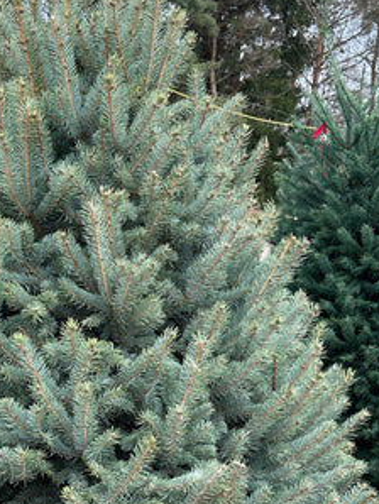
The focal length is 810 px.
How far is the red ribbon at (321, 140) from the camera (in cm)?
460.2
